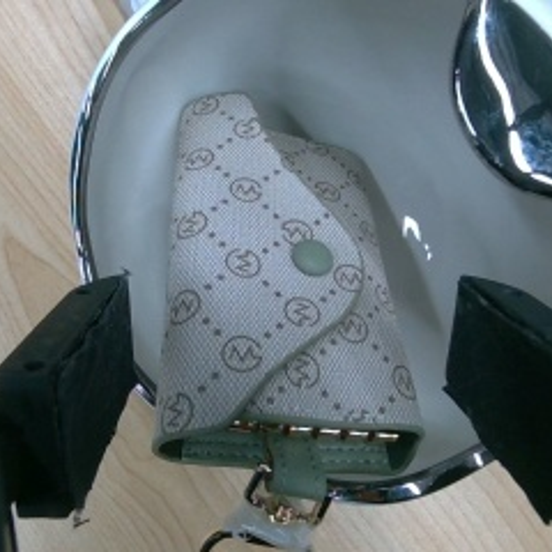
[request] Is the patterned grey key pouch at (286, 380) more than 4 cm wide?
[reply] yes
[request] In the wrist camera's frame, what's the left/right, up/down and forward/back translation from the round snap at (309, 251) to the patterned grey key pouch at (286, 380)? Report lengths in cm.
[reply] 0.7 left; 2.9 down; 1.4 back
